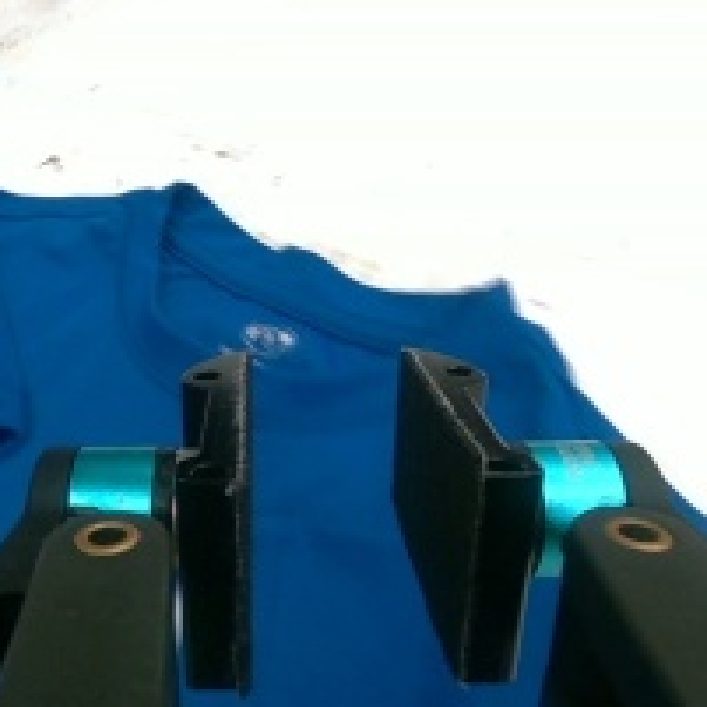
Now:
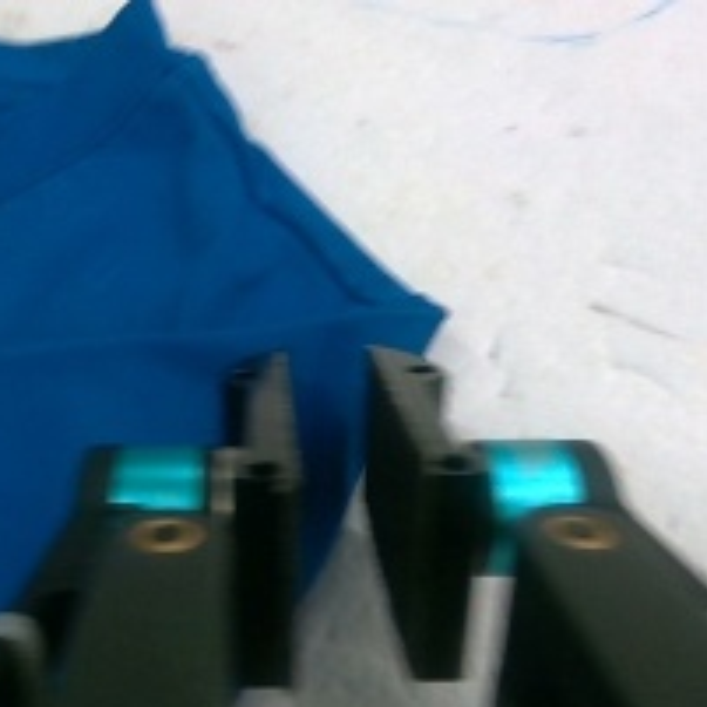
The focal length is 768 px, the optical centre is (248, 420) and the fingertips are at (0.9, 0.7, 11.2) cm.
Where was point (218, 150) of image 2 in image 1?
[559, 397]
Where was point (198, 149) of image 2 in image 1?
[546, 396]
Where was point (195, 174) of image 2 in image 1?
[543, 414]
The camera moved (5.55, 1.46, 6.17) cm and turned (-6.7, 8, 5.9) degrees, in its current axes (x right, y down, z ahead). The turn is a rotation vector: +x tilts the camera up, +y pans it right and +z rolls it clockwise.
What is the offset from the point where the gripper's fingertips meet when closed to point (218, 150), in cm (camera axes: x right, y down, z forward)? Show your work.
Same point in image 1: (559, 397)
Lens distortion: small
With the camera's turn undone = (559, 397) rotated by (6.7, -8, -5.9) degrees = (435, 284)
Disparity in x = 435 - 218 = 217 px
Pixels from centre = 435 - 248 = 187 px
Depth = (focal length × move right - pixels from centre × move ahead) / disparity = (768 × 5.55 - 187 × 6.17) / 217 = (4262.4 - 1153.79) / 217 = 3108.61 / 217 = 14.3 cm
Right of the camera = (x - centre x) × depth / focal length = (218 - 248) × 14.3 / 768 = -0.6 cm
Down from the camera = (y - centre y) × depth / focal length = (150 - 420) × 14.3 / 768 = -5.0 cm
From the fingertips = (right, down, depth) - fingertips = (-0.6, -5.0, 14.3) - (0.9, 0.7, 11.2) = (-1.5, -5.7, 3.1) cm
Would the fingertips close on that exact spot? no
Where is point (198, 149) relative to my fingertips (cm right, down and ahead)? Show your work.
Same point in image 1: (546, 396)
Lens distortion: small
With the camera's turn undone = (546, 396) rotated by (6.7, -8, -5.9) degrees = (423, 284)
Disparity in x = 423 - 198 = 225 px
Pixels from centre = 423 - 248 = 175 px
Depth = (focal length × move right - pixels from centre × move ahead) / disparity = (768 × 5.55 - 175 × 6.17) / 225 = (4262.4 - 1079.75) / 225 = 3182.65 / 225 = 14.1 cm
Right of the camera = (x - centre x) × depth / focal length = (198 - 248) × 14.1 / 768 = -0.9 cm
Down from the camera = (y - centre y) × depth / focal length = (149 - 420) × 14.1 / 768 = -5.0 cm
From the fingertips = (right, down, depth) - fingertips = (-0.9, -5.0, 14.1) - (0.9, 0.7, 11.2) = (-1.8, -5.7, 2.9) cm
Would the fingertips close on that exact spot? no
